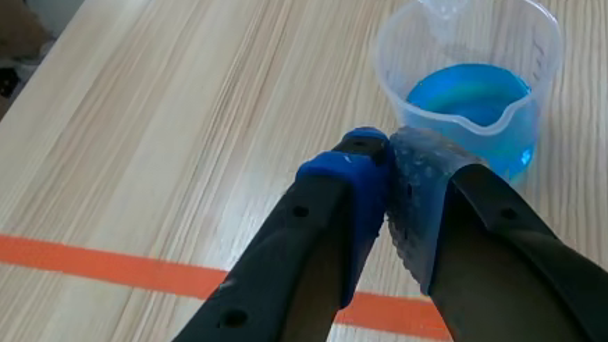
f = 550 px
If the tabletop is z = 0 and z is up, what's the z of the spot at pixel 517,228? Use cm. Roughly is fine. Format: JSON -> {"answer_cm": 21}
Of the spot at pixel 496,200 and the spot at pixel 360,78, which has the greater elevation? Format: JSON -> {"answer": "spot at pixel 496,200"}
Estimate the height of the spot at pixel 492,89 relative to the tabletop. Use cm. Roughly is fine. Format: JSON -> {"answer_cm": 3}
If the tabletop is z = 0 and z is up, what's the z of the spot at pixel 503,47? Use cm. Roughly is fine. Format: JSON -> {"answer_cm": 5}
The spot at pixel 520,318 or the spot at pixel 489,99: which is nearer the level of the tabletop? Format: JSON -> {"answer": "spot at pixel 489,99"}
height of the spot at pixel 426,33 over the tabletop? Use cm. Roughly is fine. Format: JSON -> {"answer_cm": 7}
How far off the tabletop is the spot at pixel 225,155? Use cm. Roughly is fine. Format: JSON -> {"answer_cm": 0}
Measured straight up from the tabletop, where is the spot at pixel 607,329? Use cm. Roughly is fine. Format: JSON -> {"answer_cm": 22}
